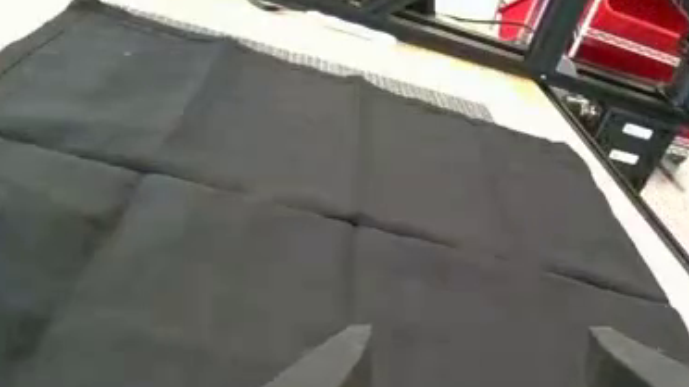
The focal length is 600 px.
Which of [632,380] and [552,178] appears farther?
[552,178]

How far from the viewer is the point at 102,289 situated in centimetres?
24.4

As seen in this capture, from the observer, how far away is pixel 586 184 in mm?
450

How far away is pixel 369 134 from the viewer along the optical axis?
1.349 ft

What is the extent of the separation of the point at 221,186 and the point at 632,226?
0.293m

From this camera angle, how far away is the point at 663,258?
15.46 inches

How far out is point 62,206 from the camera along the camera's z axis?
0.276m

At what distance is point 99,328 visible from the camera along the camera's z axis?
0.747ft

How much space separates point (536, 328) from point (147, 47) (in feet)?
1.011

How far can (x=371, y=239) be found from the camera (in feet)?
1.046

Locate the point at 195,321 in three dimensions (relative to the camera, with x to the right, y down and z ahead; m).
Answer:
(-0.058, 0.051, 0.242)

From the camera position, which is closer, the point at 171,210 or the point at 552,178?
the point at 171,210

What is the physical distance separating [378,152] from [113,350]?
0.713 ft

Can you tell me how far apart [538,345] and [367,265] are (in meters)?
0.095

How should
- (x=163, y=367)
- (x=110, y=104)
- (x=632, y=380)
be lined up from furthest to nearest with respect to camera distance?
(x=110, y=104), (x=163, y=367), (x=632, y=380)

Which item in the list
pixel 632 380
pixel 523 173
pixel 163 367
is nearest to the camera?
pixel 632 380

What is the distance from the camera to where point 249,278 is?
0.270m

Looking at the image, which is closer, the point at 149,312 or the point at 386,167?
the point at 149,312

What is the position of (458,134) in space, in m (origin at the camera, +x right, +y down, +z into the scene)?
(0.087, -0.045, 0.452)

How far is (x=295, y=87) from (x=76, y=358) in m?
0.264

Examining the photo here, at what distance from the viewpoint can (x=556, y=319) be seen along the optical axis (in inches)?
12.07

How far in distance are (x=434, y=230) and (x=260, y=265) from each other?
0.360 ft

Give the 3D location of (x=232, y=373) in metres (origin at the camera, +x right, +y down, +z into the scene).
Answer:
(-0.041, 0.068, 0.227)
